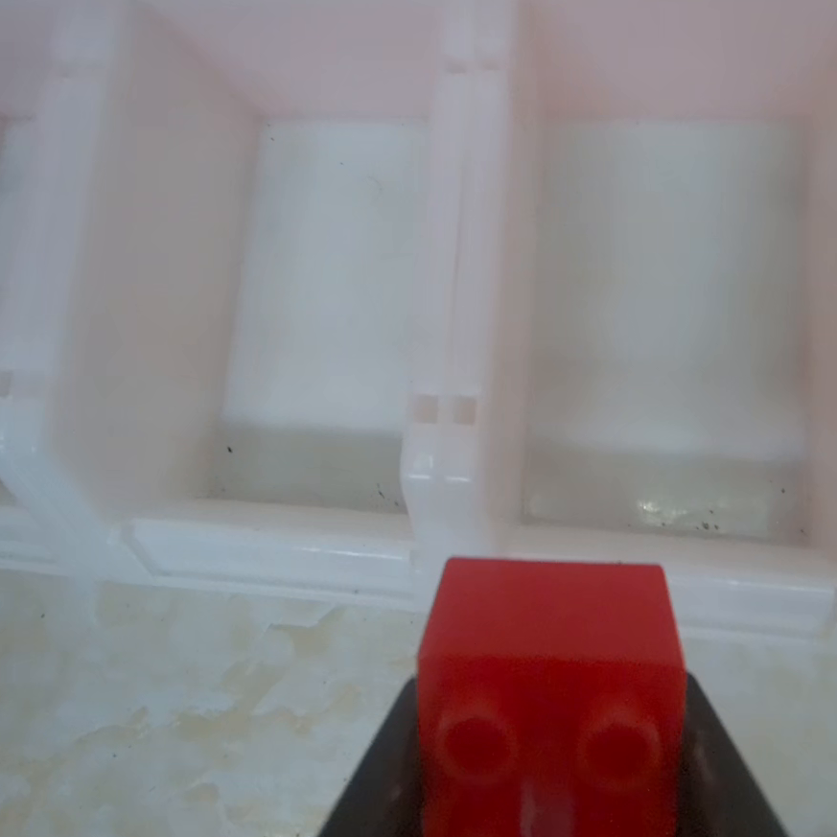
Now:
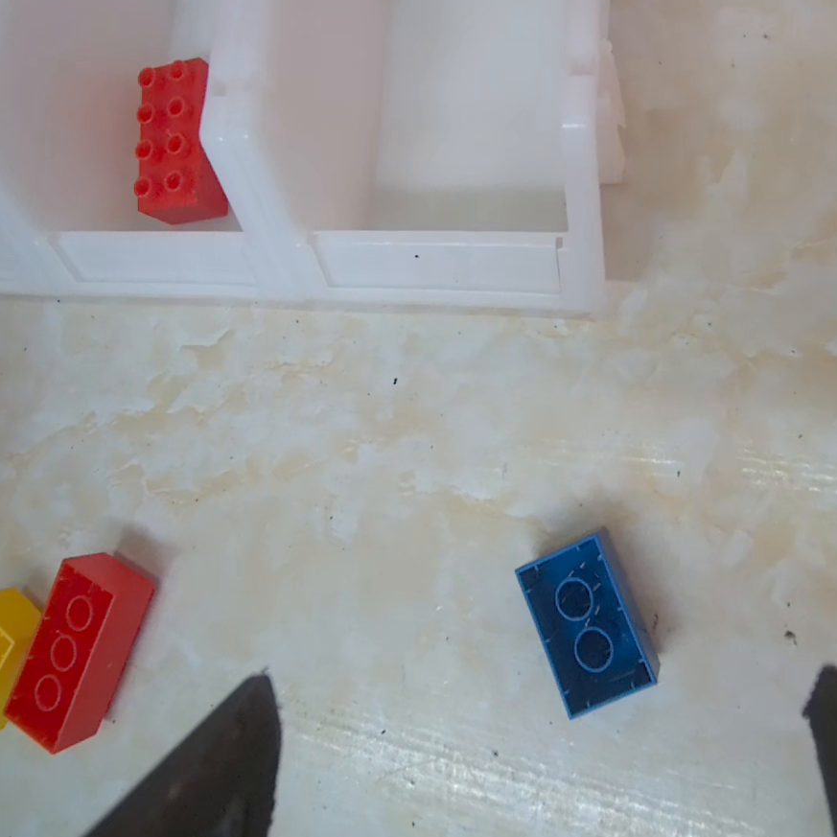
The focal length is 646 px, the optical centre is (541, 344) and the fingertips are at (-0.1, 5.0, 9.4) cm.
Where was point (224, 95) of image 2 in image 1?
[435, 422]
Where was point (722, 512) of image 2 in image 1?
out of view
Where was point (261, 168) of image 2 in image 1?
[475, 509]
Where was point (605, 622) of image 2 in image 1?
out of view
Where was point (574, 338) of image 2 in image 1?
[791, 645]
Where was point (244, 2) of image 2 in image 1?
[456, 292]
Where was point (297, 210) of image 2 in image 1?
[497, 536]
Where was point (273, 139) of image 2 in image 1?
[491, 471]
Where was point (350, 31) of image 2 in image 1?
[525, 272]
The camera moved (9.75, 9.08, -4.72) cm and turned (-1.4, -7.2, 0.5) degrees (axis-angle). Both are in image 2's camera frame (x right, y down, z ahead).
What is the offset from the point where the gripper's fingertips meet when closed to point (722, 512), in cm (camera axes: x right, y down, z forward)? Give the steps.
Same point in image 1: out of view, so can't triangulate
Estimated depth ≈ 23.2 cm
Right of the camera ≈ 6.5 cm
Down from the camera ≈ 5.7 cm
Offset = (right, down, depth) − fingertips = (6.5, 5.7, 23.2) − (-0.1, 5.0, 9.4) = (6.6, 0.7, 13.8) cm
Is that point where the fingertips would close? no
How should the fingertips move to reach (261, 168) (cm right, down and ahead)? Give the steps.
Same point in image 1: (475, 509)
Lens distortion: small
With the camera's turn undone = (475, 509) rotated by (1.4, 7.2, -0.5) degrees = (558, 492)
Parallax in y = 492 − 168 = 324 px
Pixels from centre = 492 − 344 = 148 px
Depth = (focal length × move down − pixels from centre × move ahead) / parallax = (646 × 9.08 − 148 × (-4.72)) / 324 = (5865.68 − (-698.56)) / 324 = 6564.24 / 324 = 20.3 cm
Right of the camera ≈ -8.8 cm
Down from the camera ≈ -5.2 cm
Offset = (right, down, depth) − fingertips = (-8.8, -5.2, 20.3) − (-0.1, 5.0, 9.4) = (-8.7, -10.2, 10.9) cm
Is that point where the fingertips would close? no
